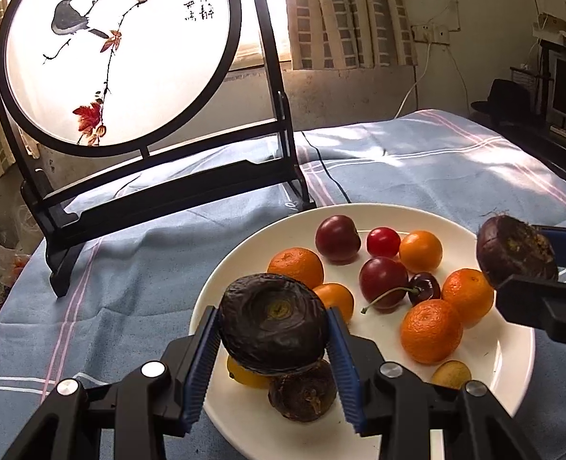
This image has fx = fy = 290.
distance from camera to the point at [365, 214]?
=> 28.9 centimeters.
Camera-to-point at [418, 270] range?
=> 22.9 centimeters.
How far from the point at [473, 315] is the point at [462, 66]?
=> 126.0 centimeters.
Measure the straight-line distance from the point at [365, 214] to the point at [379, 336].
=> 13.1 centimeters.
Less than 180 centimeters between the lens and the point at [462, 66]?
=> Yep.
